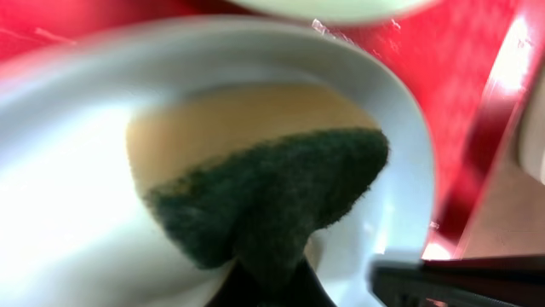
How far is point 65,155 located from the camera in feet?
0.268

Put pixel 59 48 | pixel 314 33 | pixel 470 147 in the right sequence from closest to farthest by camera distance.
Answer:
pixel 59 48 < pixel 314 33 < pixel 470 147

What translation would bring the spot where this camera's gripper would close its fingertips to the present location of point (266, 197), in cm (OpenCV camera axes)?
(-0.1, -2.0, -0.8)

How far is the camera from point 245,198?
0.087 m

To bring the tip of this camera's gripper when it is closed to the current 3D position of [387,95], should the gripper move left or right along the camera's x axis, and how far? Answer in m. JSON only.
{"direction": "right", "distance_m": 0.050}

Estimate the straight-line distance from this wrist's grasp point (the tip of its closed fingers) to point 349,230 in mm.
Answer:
60

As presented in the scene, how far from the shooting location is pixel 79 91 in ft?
0.242

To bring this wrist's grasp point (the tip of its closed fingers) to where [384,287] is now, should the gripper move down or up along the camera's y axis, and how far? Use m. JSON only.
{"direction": "down", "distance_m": 0.032}

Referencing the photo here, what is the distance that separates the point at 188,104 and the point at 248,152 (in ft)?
0.076

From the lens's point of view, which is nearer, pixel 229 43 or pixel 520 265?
pixel 229 43

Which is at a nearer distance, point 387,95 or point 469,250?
point 387,95

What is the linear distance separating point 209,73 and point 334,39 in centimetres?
4.5

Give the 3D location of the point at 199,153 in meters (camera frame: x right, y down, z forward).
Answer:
(-0.022, 0.000, 0.084)

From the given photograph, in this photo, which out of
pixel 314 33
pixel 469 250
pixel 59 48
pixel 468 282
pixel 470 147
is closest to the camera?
pixel 59 48

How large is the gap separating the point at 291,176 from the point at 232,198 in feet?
0.064

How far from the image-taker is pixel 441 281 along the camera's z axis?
0.119 m

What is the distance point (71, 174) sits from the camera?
85 millimetres

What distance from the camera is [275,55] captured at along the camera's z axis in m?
0.087

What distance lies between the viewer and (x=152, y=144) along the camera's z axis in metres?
0.084

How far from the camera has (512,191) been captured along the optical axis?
0.248 metres

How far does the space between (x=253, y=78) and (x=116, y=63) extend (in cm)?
3.9

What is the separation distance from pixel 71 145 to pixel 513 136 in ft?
0.917

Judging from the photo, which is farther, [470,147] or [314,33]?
[470,147]

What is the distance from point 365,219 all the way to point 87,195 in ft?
0.404

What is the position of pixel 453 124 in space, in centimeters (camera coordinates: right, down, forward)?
(10.1, -1.6, 15.4)

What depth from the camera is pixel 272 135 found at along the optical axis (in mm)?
86

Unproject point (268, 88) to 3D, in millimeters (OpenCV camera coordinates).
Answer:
(-2, -22, 92)
